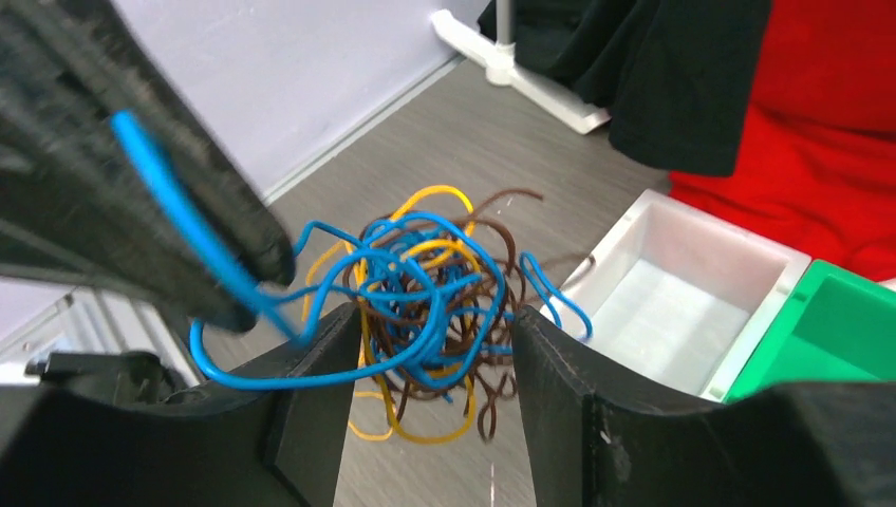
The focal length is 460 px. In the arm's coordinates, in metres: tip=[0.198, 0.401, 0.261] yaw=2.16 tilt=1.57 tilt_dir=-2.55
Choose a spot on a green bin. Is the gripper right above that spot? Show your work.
Green bin: pixel (828, 340)
Spot straight below the gripper: (510, 492)
Offset right in the image ≈ 0.243 m
Offset up in the image ≈ 0.083 m
Image right, in the arm's axes = (cos(yaw), sin(yaw)) = (cos(2.16), sin(2.16)) = (-0.556, 0.831)
Image up, in the arm's axes = (-sin(yaw), cos(yaw)) = (-0.831, -0.556)
Move = offset right × image right + offset up × image up = 0.243 × (-0.556, 0.831) + 0.083 × (-0.831, -0.556) = (-0.204, 0.156) m
New position = tip + move = (0.198, 0.401) + (-0.204, 0.156) = (-0.006, 0.557) m
Distance to move = √((-0.204)² + 0.156²) = 0.257 m
Lined up (within 0.02 m)? 0.257 ≥ 0.02, so no
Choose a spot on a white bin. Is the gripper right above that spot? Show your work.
White bin: pixel (683, 290)
Spot straight below the gripper: (510, 492)
Offset right in the image ≈ 0.164 m
Offset up in the image ≈ 0.149 m
Image right, in the arm's axes = (cos(yaw), sin(yaw)) = (cos(2.16), sin(2.16)) = (-0.556, 0.831)
Image up, in the arm's axes = (-sin(yaw), cos(yaw)) = (-0.831, -0.556)
Move = offset right × image right + offset up × image up = 0.164 × (-0.556, 0.831) + 0.149 × (-0.831, -0.556) = (-0.215, 0.053) m
New position = tip + move = (0.198, 0.401) + (-0.215, 0.053) = (-0.017, 0.454) m
Distance to move = √((-0.215)² + 0.053²) = 0.221 m
Lined up (within 0.02 m)? 0.221 ≥ 0.02, so no
